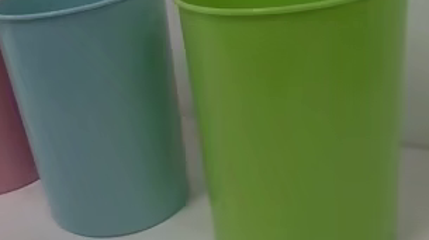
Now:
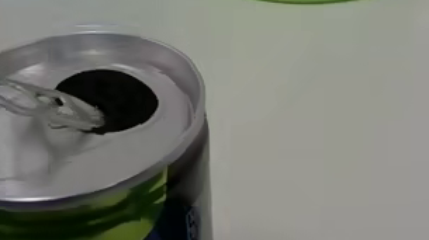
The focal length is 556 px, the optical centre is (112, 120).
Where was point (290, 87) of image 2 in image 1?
out of view
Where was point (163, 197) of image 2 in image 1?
out of view
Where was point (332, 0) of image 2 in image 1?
out of view
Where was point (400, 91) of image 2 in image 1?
out of view
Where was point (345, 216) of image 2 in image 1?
out of view
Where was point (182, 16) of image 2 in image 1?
out of view
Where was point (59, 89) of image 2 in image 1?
out of view
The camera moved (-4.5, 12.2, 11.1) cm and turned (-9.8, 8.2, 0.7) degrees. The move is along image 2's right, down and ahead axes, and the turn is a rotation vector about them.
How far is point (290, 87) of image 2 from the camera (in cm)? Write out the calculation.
In image 1: out of view, so can't triangulate
Depth: about 27.2 cm
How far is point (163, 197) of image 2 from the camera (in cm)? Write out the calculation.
In image 1: out of view, so can't triangulate
Depth: about 8.7 cm
